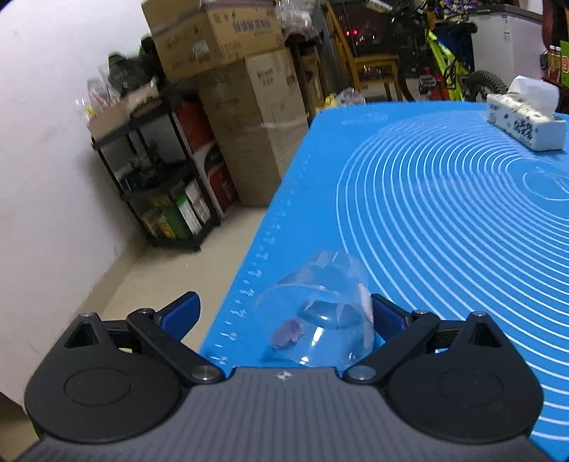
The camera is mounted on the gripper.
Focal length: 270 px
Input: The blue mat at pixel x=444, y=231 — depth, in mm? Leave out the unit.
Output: 196
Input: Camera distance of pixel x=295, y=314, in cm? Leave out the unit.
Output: 17.3
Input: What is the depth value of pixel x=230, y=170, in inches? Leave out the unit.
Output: 43.3
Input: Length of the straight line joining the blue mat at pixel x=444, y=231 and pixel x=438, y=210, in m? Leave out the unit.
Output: 0.029
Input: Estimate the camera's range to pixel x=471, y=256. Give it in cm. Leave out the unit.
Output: 16.8
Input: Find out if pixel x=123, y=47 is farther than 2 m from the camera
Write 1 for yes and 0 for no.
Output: 0
